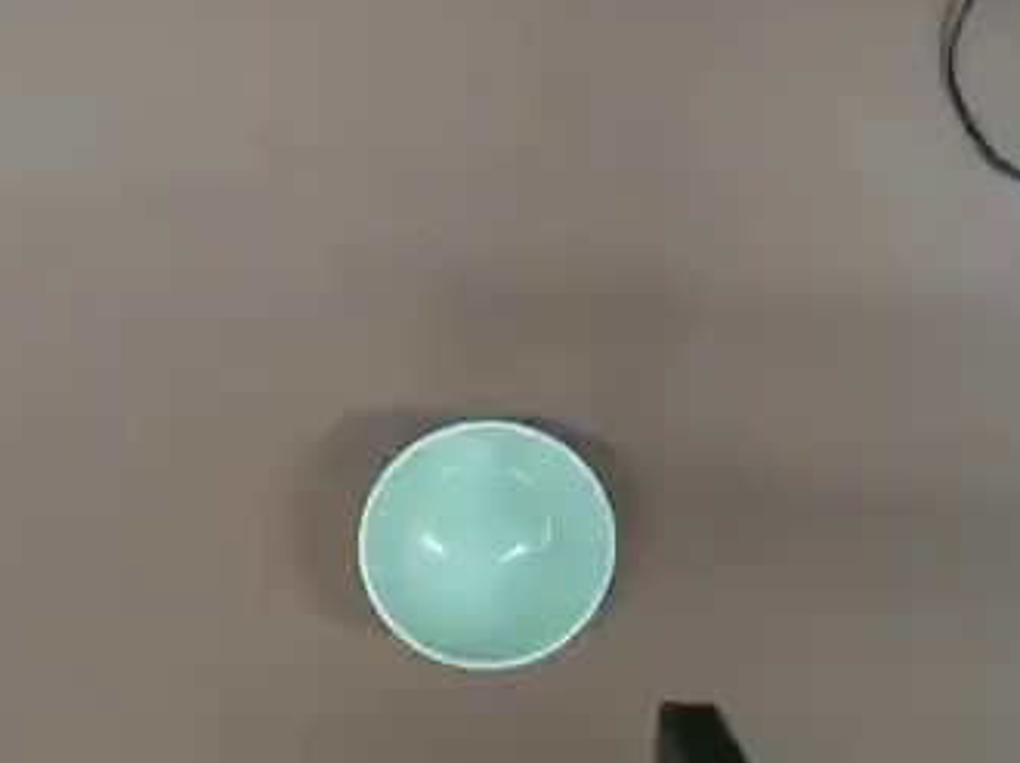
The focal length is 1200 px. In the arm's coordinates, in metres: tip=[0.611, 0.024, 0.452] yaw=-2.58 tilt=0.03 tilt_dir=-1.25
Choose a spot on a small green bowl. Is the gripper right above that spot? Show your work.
Small green bowl: pixel (486, 526)
Spot straight below the gripper: (365, 350)
Offset right in the image: about 0.060 m
Offset up in the image: about -0.086 m
Image right, in the arm's axes = (cos(yaw), sin(yaw)) = (cos(-2.58), sin(-2.58)) = (-0.846, -0.533)
Image up, in the arm's axes = (-sin(yaw), cos(yaw)) = (0.533, -0.846)
Move = offset right * image right + offset up * image up = 0.060 * (-0.846, -0.533) + (-0.086) * (0.533, -0.846) = (-0.097, 0.041) m
Target = tip + move = (0.611, 0.024) + (-0.097, 0.041) = (0.514, 0.065) m
Distance to move = sqrt((-0.097)^2 + 0.041^2) = 0.105 m
Lined up (within 0.02 m)? 0.105 >= 0.02, so no
